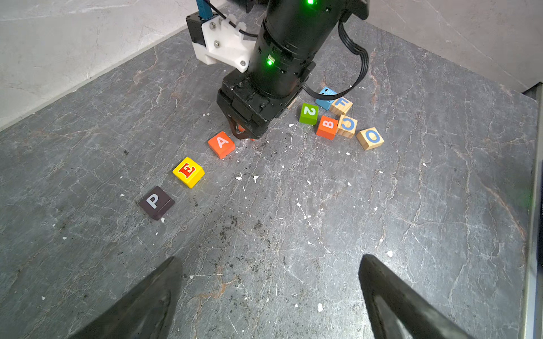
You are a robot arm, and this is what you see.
distance from camera to the dark worktop seen at (294, 223) (cm)? Format: JSON
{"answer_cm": 25.9}
distance from camera to the surface at (296, 56) (cm)? Format: JSON
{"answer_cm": 16.8}
distance from camera to the surface at (432, 205) (cm)? Format: JSON
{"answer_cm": 28.5}
distance from camera to the surface at (436, 253) (cm)? Format: JSON
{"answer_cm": 25.4}
distance from camera to the surface at (131, 191) (cm)? Format: JSON
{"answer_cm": 26.3}
distance from camera to the surface at (378, 23) (cm)? Format: JSON
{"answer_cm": 51.4}
